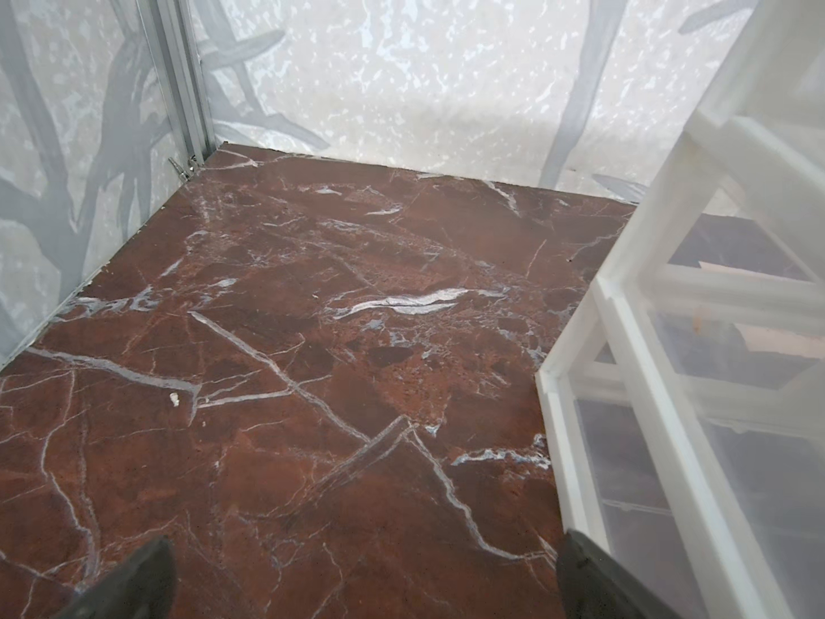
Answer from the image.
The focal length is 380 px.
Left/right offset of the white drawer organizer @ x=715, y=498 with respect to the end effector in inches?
Right by 4.0 inches
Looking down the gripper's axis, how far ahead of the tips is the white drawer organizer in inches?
Approx. 0.6 inches
